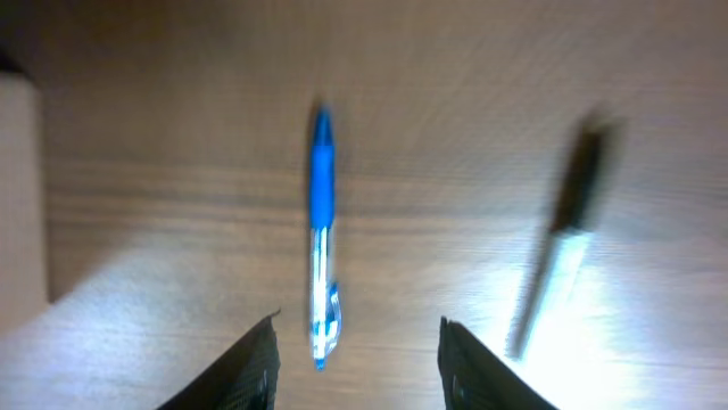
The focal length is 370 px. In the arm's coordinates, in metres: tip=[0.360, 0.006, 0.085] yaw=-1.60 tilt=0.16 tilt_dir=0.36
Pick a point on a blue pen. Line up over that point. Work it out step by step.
Blue pen: at (322, 195)
Going straight down, the gripper lands at: (373, 221)
Error right in the picture ≈ -0.024 m
Error up in the picture ≈ 0.015 m
Picture right, in the arm's axes = (cos(yaw), sin(yaw)) = (cos(-1.60), sin(-1.60)) = (-0.029, -1.000)
Picture up, in the arm's axes = (-sin(yaw), cos(yaw)) = (1.000, -0.029)
Move = error right * picture right + error up * picture up = -0.024 * (-0.029, -1.000) + 0.015 * (1.000, -0.029) = (0.016, 0.024) m
Goal = tip + move = (0.360, 0.006) + (0.016, 0.024) = (0.376, 0.030) m
Length of the move = sqrt(0.016^2 + 0.024^2) = 0.029 m
Lined up already (within 0.02 m)? 0.029 >= 0.02, so no
